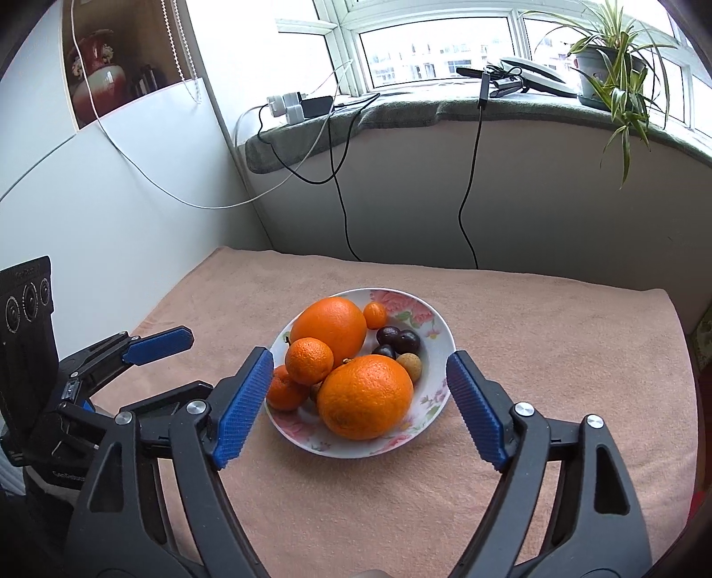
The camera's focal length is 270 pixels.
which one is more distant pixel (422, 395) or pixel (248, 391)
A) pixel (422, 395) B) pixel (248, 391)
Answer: A
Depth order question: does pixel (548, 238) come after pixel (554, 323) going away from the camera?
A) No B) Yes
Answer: B
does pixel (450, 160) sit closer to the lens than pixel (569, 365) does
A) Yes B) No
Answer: B
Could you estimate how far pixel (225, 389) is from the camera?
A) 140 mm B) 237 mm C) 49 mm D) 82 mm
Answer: D
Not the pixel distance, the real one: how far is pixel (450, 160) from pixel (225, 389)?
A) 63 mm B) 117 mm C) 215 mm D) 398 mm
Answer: D
